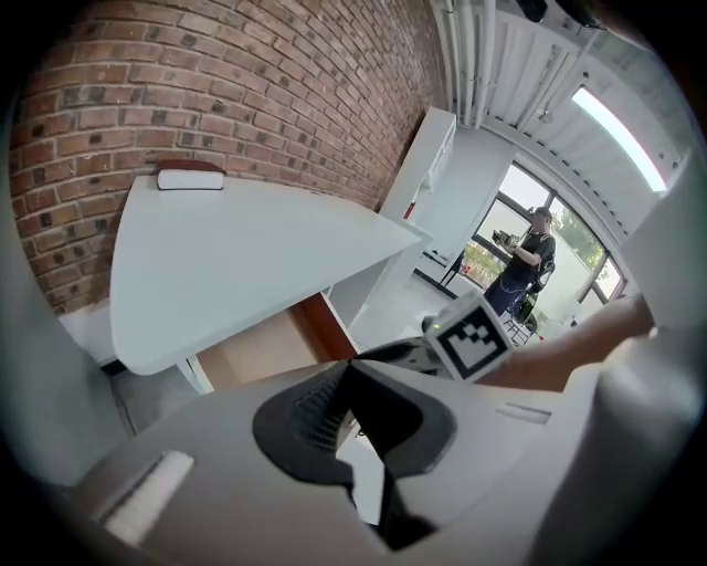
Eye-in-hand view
Q1. How far away from the viewer does pixel (x=291, y=366) sit?
A. 0.5 metres
B. 0.4 metres
A1. B

Q2. Find the depth of pixel (x=393, y=153).
A. 0.6 metres
B. 0.9 metres
C. 1.3 metres
D. 1.8 metres
A2. C

Q3. How far do you reckon pixel (x=486, y=334) is from pixel (x=441, y=241)?
A. 5.4 metres
B. 1.5 metres
C. 10.2 metres
D. 2.8 metres
A3. D

Q4. i need the depth for pixel (x=468, y=260)
A. 1.2 metres
B. 2.6 metres
A4. B

